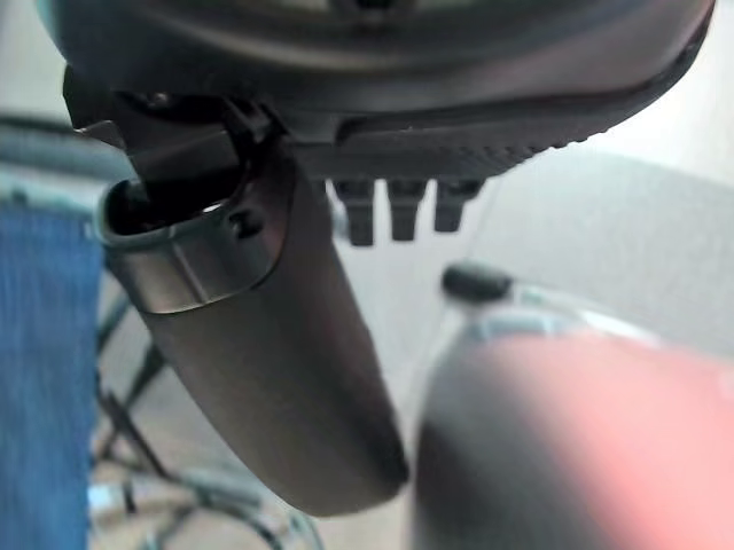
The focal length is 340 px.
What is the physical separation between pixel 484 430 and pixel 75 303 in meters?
0.378

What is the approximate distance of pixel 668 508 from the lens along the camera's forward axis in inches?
3.83

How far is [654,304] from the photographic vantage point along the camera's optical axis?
57.3cm

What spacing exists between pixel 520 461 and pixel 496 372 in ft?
0.098

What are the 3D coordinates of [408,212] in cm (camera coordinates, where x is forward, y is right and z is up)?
(14.6, 1.9, 3.2)

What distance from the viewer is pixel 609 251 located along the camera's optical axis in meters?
0.583

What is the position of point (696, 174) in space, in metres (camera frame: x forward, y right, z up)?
(0.550, 0.536, 0.181)

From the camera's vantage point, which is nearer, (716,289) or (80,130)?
(80,130)

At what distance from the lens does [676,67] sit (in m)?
0.053

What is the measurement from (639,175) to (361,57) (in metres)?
0.709

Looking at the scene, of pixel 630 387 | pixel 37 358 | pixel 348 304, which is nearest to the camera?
pixel 348 304

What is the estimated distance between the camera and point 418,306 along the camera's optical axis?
1.884 ft

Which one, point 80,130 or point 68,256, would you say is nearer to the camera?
point 80,130

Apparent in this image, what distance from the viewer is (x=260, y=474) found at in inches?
3.51

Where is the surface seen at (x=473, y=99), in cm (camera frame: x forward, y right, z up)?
(5.3, 1.7, 2.9)

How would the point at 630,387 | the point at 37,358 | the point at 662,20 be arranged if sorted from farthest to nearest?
the point at 37,358 → the point at 630,387 → the point at 662,20

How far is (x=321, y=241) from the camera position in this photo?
6.8 cm

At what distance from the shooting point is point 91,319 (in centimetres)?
34.3

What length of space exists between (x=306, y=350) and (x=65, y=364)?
368mm

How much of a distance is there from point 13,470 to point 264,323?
1.156ft

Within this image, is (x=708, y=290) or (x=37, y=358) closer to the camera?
(x=37, y=358)

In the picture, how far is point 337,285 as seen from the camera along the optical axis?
0.242ft

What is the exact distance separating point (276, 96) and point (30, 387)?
1.206ft
